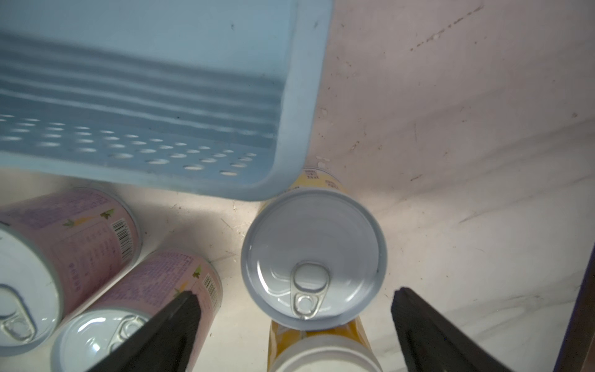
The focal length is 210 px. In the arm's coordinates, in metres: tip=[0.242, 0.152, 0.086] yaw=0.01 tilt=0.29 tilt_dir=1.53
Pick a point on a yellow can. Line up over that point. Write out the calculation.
Yellow can: at (335, 349)
Spot straight below the gripper: (294, 278)
Error right in the image ≈ 0.023 m
Error up in the image ≈ -0.035 m
Image right, in the arm's axes = (cos(yaw), sin(yaw)) = (cos(0.01), sin(0.01)) = (1.000, 0.010)
Image up, in the arm's axes = (-sin(yaw), cos(yaw)) = (-0.010, 1.000)
Move = error right · image right + error up · image up = 0.023 · (1.000, 0.010) + (-0.035) · (-0.010, 1.000) = (0.023, -0.035) m
Goal = tip + move = (0.242, 0.152) + (0.023, -0.035) = (0.265, 0.117) m
Length of the move = √(0.023² + (-0.035)²) = 0.042 m
Lined up to begin with (within 0.02 m)? 0.042 ≥ 0.02, so no
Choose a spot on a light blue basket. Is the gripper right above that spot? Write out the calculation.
Light blue basket: at (153, 93)
Spot straight below the gripper: (294, 278)
Error right in the image ≈ -0.098 m
Error up in the image ≈ 0.097 m
Image right, in the arm's axes = (cos(yaw), sin(yaw)) = (cos(0.01), sin(0.01)) = (1.000, 0.010)
Image up, in the arm's axes = (-sin(yaw), cos(yaw)) = (-0.010, 1.000)
Move = error right · image right + error up · image up = -0.098 · (1.000, 0.010) + 0.097 · (-0.010, 1.000) = (-0.099, 0.096) m
Goal = tip + move = (0.242, 0.152) + (-0.099, 0.096) = (0.143, 0.248) m
Length of the move = √((-0.099)² + 0.096²) = 0.138 m
Lined up (within 0.02 m)? 0.138 ≥ 0.02, so no
